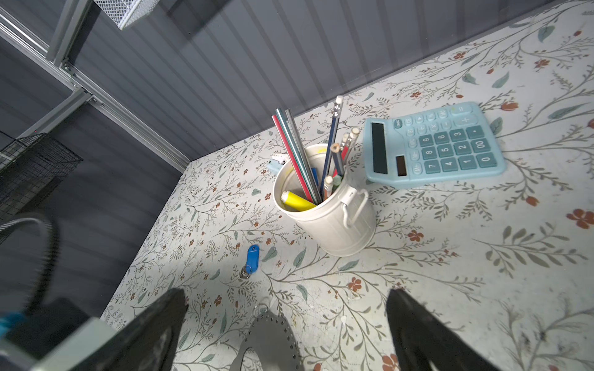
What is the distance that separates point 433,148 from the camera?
271 millimetres

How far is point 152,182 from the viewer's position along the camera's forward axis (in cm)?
80.6

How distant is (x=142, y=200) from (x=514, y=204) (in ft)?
3.092

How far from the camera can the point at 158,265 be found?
0.548 metres

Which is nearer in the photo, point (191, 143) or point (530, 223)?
point (530, 223)

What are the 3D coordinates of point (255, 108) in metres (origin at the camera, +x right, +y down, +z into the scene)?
(-0.094, -0.205, 0.625)

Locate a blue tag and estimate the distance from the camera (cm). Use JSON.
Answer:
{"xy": [252, 256], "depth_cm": 37.1}

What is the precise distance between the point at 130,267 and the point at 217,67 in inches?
23.89

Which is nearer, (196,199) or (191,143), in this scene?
(196,199)

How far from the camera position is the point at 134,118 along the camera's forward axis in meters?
0.765

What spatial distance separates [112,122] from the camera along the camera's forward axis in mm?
734

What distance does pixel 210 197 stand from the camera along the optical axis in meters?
0.593

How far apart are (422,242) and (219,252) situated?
0.361 metres

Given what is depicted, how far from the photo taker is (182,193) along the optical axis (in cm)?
72.5

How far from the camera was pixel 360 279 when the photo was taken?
25.5 cm

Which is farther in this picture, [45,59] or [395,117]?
[45,59]

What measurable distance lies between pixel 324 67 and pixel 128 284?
75.1cm

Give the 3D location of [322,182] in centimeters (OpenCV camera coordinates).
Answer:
(4.7, 0.2, 27.1)
